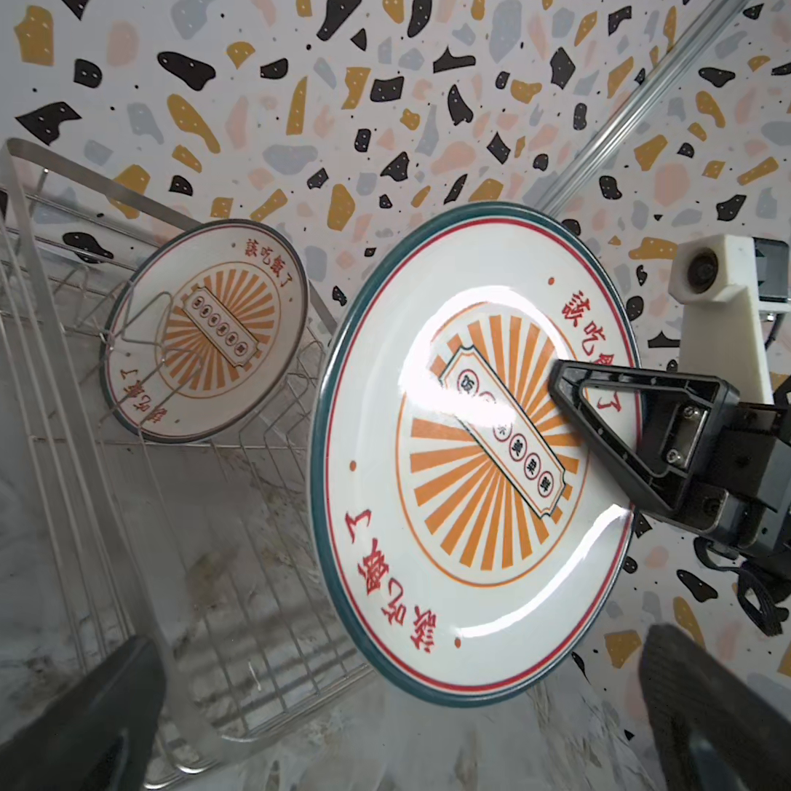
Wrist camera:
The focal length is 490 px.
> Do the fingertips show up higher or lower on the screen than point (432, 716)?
Higher
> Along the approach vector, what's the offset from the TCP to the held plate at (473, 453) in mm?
98
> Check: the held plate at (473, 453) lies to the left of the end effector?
No
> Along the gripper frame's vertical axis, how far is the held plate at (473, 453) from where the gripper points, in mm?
down: 24
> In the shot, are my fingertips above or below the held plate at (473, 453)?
Below
